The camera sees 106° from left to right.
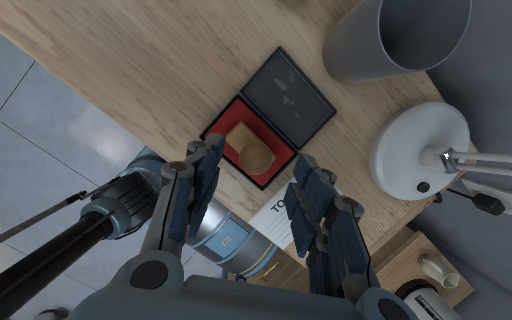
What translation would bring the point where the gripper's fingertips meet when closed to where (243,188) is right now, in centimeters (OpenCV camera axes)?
(-1.8, 2.4, 12.6)

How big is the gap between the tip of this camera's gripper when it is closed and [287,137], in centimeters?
12.7

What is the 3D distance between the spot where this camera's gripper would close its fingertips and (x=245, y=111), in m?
0.114

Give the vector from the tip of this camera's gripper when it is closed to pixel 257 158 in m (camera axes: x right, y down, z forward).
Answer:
(0.001, -0.017, 0.023)

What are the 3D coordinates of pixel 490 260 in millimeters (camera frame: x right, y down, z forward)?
(807, 346, 670)

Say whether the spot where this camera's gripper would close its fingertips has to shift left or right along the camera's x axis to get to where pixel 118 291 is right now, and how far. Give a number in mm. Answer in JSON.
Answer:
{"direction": "left", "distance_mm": 28}

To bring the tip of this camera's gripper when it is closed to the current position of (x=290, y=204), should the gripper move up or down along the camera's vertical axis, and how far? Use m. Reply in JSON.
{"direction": "down", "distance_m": 0.019}

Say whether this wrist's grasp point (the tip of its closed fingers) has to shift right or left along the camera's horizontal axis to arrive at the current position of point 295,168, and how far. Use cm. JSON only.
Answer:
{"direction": "right", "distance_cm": 3.2}

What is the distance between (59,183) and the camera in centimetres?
132.0

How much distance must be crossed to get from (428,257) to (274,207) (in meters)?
0.798

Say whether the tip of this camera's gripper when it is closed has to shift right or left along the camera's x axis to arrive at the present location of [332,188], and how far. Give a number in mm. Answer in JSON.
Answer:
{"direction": "right", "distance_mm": 44}

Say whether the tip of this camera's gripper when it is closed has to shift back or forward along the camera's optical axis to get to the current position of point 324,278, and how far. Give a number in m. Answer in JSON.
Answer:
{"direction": "back", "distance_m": 0.059}

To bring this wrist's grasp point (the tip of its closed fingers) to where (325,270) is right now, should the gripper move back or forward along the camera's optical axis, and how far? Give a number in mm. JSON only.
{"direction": "back", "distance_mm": 54}

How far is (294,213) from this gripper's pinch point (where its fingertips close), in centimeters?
3.8

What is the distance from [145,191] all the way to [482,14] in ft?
2.241

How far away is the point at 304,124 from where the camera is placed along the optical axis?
0.257 m

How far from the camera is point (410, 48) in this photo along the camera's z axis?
20.3 cm

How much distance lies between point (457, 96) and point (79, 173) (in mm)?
1818

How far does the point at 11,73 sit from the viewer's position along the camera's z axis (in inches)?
44.65

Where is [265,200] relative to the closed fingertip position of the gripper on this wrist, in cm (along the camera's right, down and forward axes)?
(1.3, 4.3, 13.4)
